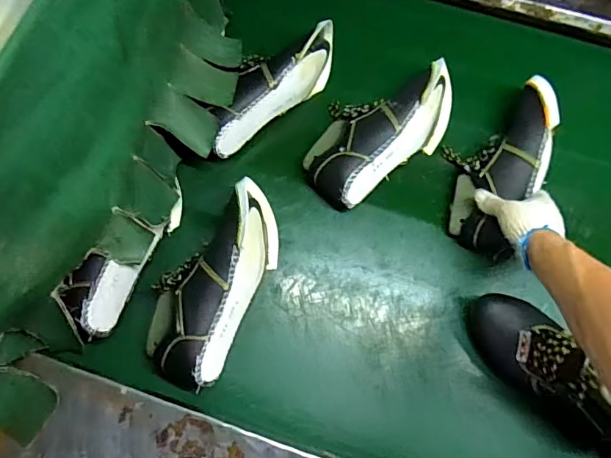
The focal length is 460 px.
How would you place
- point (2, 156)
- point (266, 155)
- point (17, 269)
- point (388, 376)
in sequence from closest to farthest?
point (2, 156)
point (17, 269)
point (388, 376)
point (266, 155)

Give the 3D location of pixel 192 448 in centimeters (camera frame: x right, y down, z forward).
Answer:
(-14.7, 28.5, 59.7)

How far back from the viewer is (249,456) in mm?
593

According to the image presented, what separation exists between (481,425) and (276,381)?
296 mm

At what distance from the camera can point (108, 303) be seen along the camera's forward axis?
2.100ft

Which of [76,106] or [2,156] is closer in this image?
[2,156]

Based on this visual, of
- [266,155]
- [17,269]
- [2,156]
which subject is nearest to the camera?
[2,156]

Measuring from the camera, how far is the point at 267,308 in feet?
2.275

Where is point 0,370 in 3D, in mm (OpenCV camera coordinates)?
(-380, 176, 572)

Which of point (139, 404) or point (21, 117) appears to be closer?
point (21, 117)

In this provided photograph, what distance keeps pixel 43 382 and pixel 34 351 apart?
0.049 meters

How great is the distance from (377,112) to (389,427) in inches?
18.35

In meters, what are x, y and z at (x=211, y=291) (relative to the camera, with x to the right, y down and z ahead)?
(-0.128, 0.085, 0.624)

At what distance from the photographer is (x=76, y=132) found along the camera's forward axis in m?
0.558

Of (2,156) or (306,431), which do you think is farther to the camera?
(306,431)

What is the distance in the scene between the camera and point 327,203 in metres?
0.743

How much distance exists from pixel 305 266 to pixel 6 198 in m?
0.401

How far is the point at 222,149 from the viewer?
0.714 metres

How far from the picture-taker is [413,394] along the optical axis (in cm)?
67.1

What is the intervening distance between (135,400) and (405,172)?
20.75 inches

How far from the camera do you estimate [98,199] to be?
23.65 inches

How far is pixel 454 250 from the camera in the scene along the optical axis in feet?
2.403

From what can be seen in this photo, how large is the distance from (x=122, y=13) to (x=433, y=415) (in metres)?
0.682
